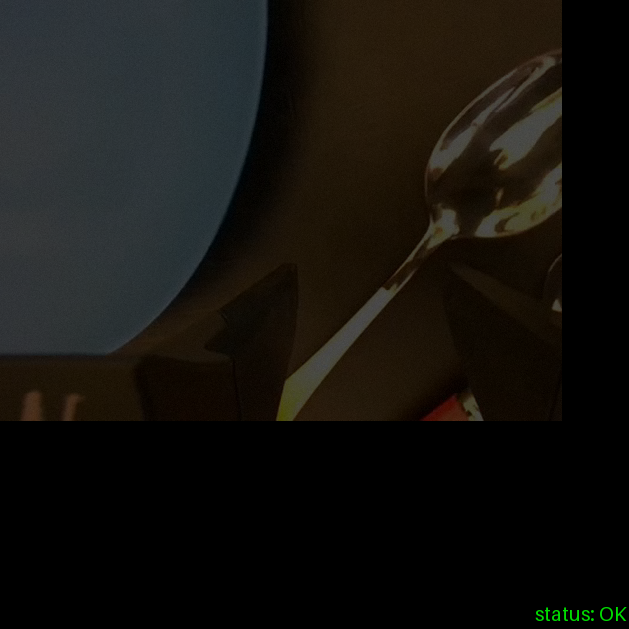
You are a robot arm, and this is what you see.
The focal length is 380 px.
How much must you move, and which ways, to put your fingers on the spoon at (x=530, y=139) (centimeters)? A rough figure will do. right: 4 cm, then up: 4 cm, then back: 0 cm
